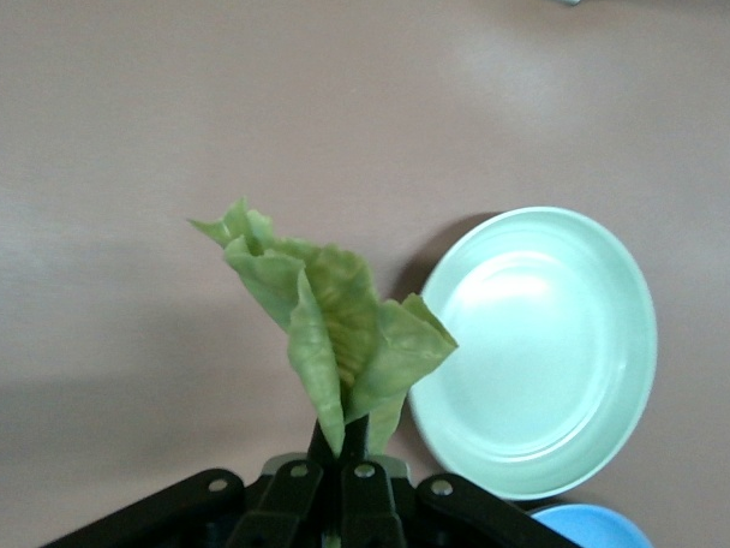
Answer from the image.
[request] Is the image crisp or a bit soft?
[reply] A bit soft and grainy.
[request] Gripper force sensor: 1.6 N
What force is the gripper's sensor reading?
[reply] 1.6 N
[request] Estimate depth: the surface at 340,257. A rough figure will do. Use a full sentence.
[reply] The range from the camera to the surface at 340,257 is 14 centimetres.
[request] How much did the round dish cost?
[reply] The photo can't show that.
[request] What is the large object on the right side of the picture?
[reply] A mint green plate.
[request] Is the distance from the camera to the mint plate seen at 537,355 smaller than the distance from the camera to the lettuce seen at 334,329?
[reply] nope
